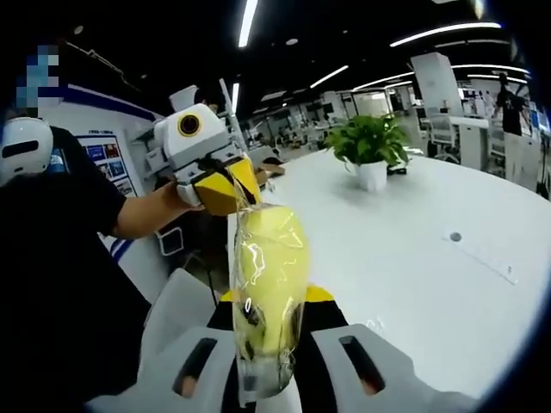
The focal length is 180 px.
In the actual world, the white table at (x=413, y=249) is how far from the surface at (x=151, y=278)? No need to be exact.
Straight line: 2117 millimeters.

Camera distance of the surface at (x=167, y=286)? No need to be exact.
Roughly 312 millimeters.

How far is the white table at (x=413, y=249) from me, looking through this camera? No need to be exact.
Somewhere near 351 millimeters.

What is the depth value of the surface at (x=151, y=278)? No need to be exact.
Looks like 1468 millimeters.

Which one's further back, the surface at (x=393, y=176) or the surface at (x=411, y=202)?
I think the surface at (x=393, y=176).

